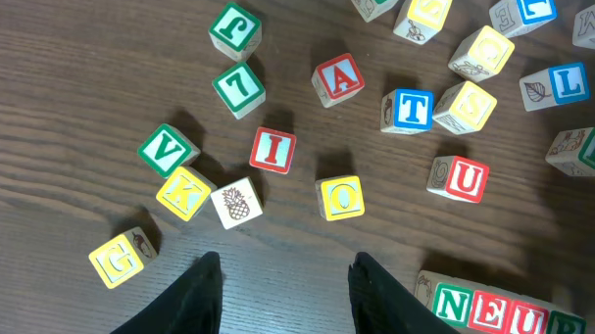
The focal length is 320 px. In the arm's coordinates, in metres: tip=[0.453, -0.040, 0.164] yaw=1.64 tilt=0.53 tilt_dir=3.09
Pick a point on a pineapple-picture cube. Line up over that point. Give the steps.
Pineapple-picture cube: pixel (234, 198)
Spot straight below the gripper: (267, 213)
Error right in the picture ≈ -0.024 m
Error up in the picture ≈ 0.014 m
Picture right, in the arm's axes = (cos(yaw), sin(yaw)) = (cos(1.64), sin(1.64)) = (-0.069, 0.998)
Picture up, in the arm's axes = (-sin(yaw), cos(yaw)) = (-0.998, -0.069)
Move = error right * picture right + error up * picture up = -0.024 * (-0.069, 0.998) + 0.014 * (-0.998, -0.069) = (-0.012, -0.025) m
Goal = tip + move = (0.453, -0.040) + (-0.012, -0.025) = (0.441, -0.065) m
Length of the move = sqrt((-0.012)^2 + (-0.025)^2) = 0.028 m
Lined up before moving (within 0.02 m)? 0.028 >= 0.02, so no
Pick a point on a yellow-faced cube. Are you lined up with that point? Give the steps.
Yellow-faced cube: pixel (338, 190)
Spot straight below the gripper: (267, 213)
Error right in the picture ≈ 0.053 m
Error up in the picture ≈ 0.020 m
Picture right, in the arm's axes = (cos(yaw), sin(yaw)) = (cos(1.64), sin(1.64)) = (-0.069, 0.998)
Picture up, in the arm's axes = (-sin(yaw), cos(yaw)) = (-0.998, -0.069)
Move = error right * picture right + error up * picture up = 0.053 * (-0.069, 0.998) + 0.020 * (-0.998, -0.069) = (-0.024, 0.052) m
Goal = tip + move = (0.453, -0.040) + (-0.024, 0.052) = (0.429, 0.012) m
Length of the move = sqrt((-0.024)^2 + 0.052^2) = 0.057 m
Lined up (within 0.02 m)? 0.057 >= 0.02, so no
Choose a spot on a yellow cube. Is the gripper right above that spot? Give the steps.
Yellow cube: pixel (468, 104)
Spot straight below the gripper: (267, 213)
Error right in the picture ≈ 0.154 m
Error up in the picture ≈ 0.089 m
Picture right, in the arm's axes = (cos(yaw), sin(yaw)) = (cos(1.64), sin(1.64)) = (-0.069, 0.998)
Picture up, in the arm's axes = (-sin(yaw), cos(yaw)) = (-0.998, -0.069)
Move = error right * picture right + error up * picture up = 0.154 * (-0.069, 0.998) + 0.089 * (-0.998, -0.069) = (-0.099, 0.148) m
Goal = tip + move = (0.453, -0.040) + (-0.099, 0.148) = (0.354, 0.108) m
Length of the move = sqrt((-0.099)^2 + 0.148^2) = 0.178 m
Lined up (within 0.02 m)? 0.178 >= 0.02, so no
